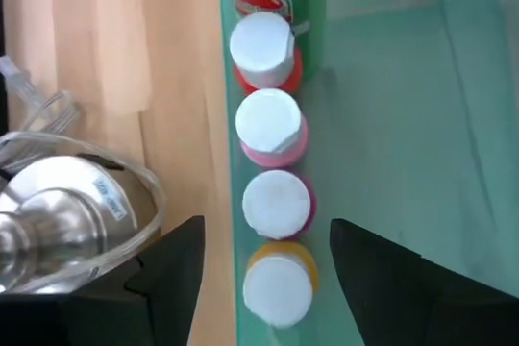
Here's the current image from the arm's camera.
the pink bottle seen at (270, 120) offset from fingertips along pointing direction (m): 0.03
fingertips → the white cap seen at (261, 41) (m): 0.08
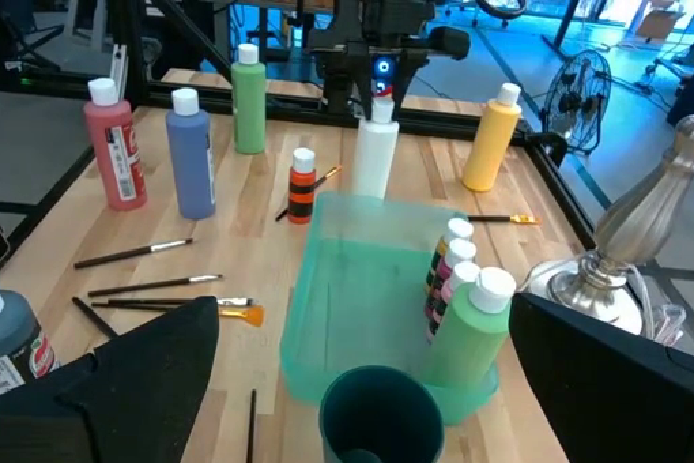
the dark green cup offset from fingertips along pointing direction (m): 0.18
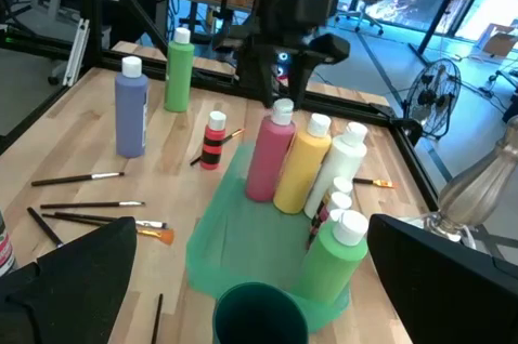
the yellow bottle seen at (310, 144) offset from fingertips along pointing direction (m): 0.36
